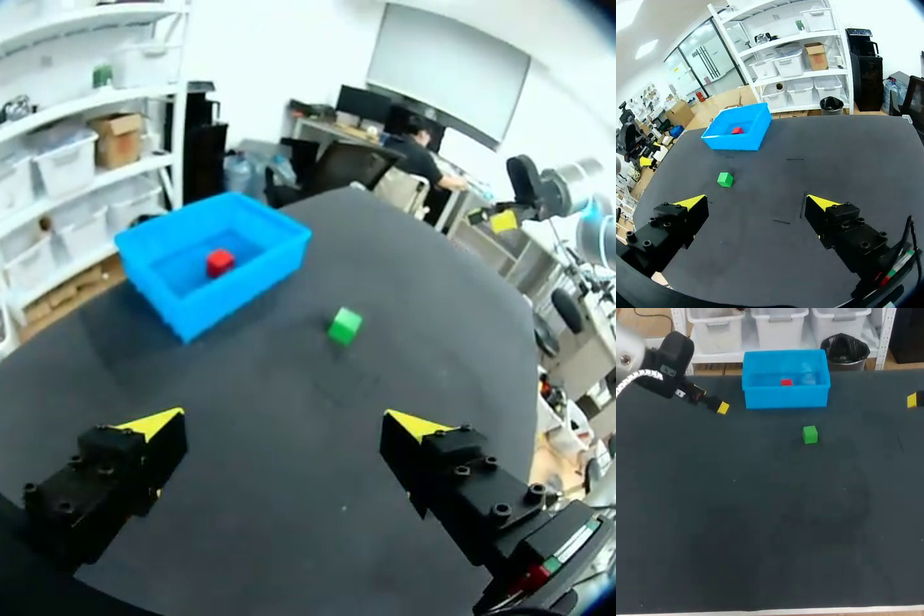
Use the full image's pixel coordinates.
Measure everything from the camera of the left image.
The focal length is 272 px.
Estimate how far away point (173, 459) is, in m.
0.090
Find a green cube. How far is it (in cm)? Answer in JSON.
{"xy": [346, 328], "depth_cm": 33.0}
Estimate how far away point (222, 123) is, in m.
1.399
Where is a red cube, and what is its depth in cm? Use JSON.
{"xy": [219, 263], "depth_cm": 35.6}
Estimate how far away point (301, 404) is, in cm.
27.7
